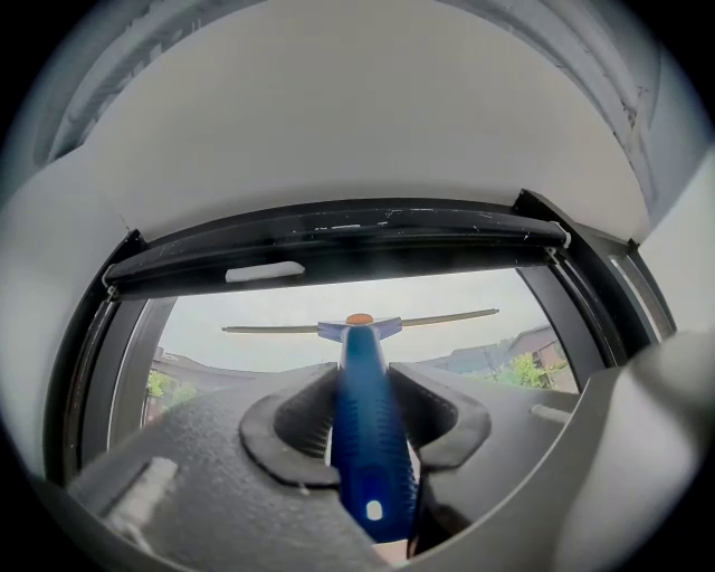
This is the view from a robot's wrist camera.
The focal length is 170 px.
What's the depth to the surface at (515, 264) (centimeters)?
16.2

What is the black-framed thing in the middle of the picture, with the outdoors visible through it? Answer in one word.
Window

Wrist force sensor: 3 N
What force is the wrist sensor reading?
3 N

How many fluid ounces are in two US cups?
16 fluid ounces

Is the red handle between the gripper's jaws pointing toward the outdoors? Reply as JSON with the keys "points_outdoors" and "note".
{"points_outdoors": true, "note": "The handle is blue, not red."}

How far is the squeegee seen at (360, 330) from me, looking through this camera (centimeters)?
11.9

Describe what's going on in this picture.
A gripper with dark jaws holds a blue-handled squeegee up toward a black-framed window. Outside there is a pale sky, with some green plants and buildings low down on both sides. The wide-angle lens curves the scene and leaves the corners dark.

